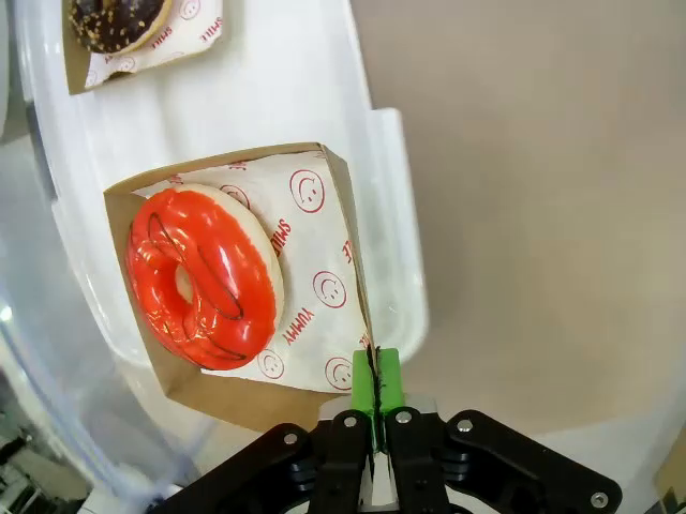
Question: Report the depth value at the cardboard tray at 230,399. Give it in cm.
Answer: The depth is 20.3 centimetres.

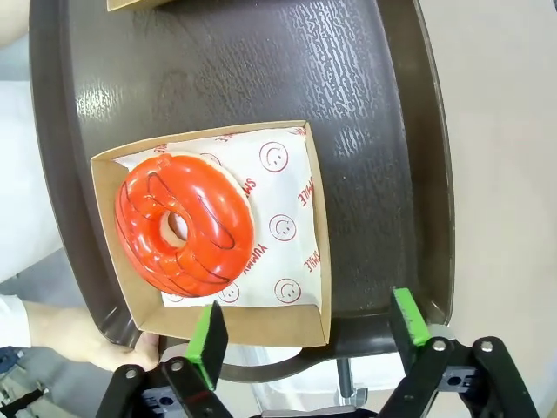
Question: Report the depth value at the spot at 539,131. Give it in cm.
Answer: The depth is 31.5 centimetres.

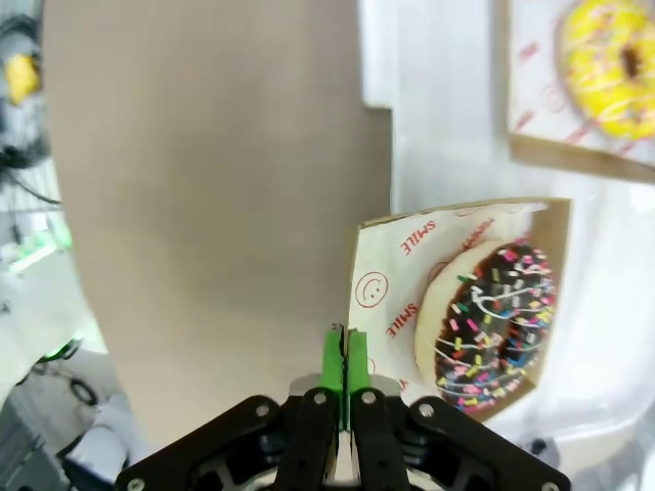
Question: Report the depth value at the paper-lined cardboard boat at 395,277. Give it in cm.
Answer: The depth is 15.7 centimetres.

